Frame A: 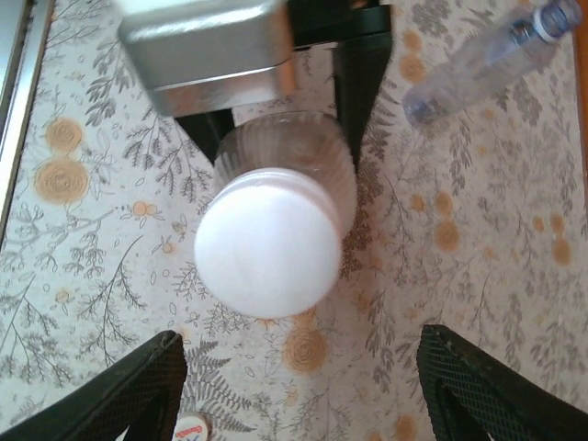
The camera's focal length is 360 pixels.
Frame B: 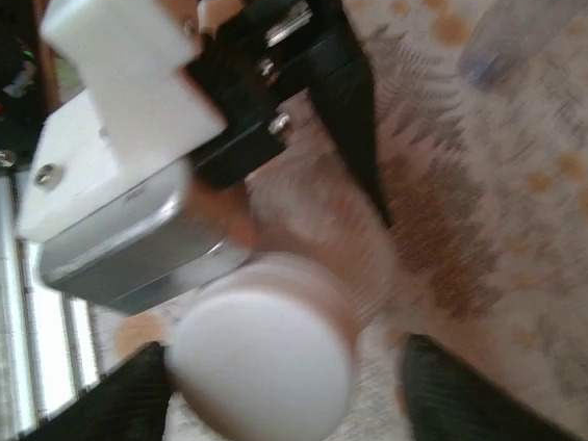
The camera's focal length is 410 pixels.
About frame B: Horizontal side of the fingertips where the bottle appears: right
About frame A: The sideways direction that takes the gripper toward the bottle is right.
